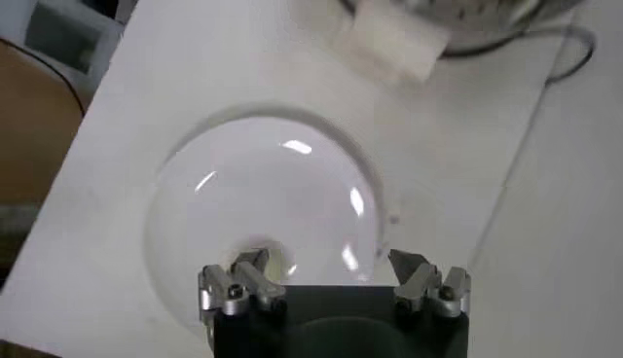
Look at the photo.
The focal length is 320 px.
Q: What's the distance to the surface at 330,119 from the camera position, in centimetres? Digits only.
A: 45.9
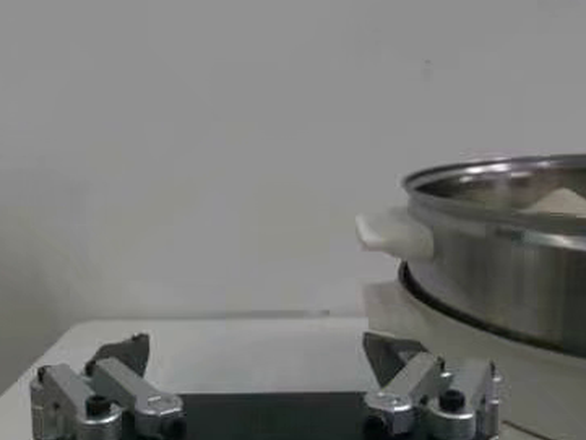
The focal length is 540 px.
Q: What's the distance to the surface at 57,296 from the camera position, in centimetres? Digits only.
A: 73.8
